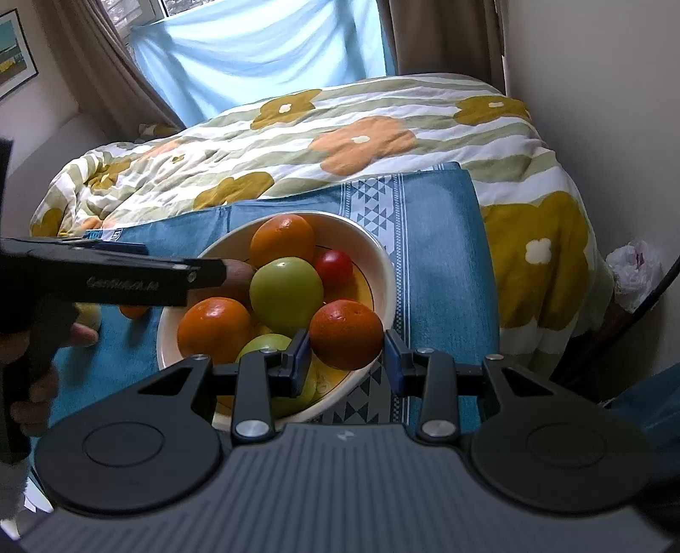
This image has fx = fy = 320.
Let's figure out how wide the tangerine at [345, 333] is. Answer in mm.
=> About 31 mm
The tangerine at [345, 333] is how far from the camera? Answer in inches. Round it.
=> About 5 in
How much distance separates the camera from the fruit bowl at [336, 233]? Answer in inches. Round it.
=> About 11 in
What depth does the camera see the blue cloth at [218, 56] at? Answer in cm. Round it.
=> About 129 cm
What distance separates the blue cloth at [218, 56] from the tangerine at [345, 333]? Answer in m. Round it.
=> About 1.72 m
